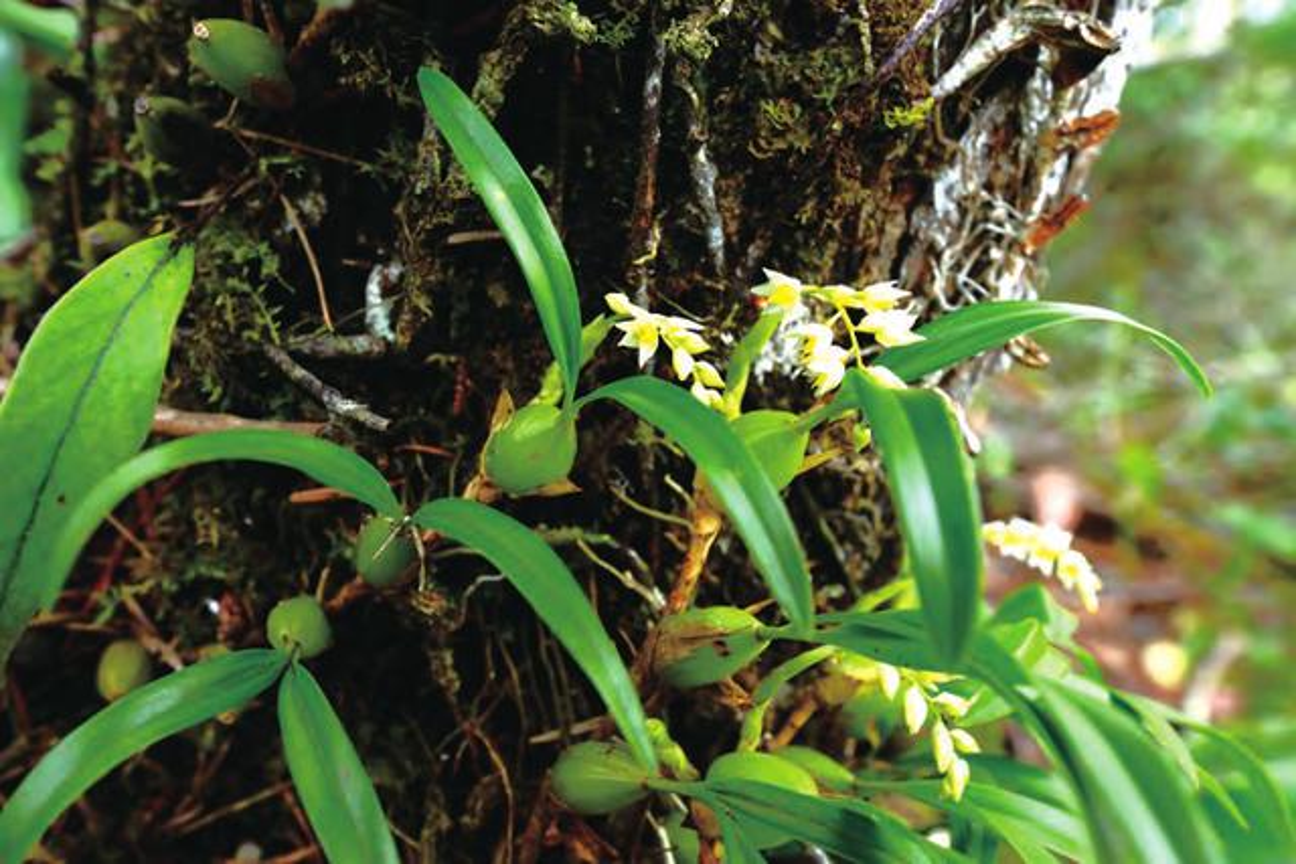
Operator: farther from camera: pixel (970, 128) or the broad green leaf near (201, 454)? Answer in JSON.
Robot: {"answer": "pixel (970, 128)"}
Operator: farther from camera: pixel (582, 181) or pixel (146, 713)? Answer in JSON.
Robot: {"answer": "pixel (582, 181)"}
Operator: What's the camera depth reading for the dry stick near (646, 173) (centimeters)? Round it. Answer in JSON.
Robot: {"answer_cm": 32}
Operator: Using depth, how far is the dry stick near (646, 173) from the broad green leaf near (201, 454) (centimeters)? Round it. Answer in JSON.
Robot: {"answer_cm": 12}
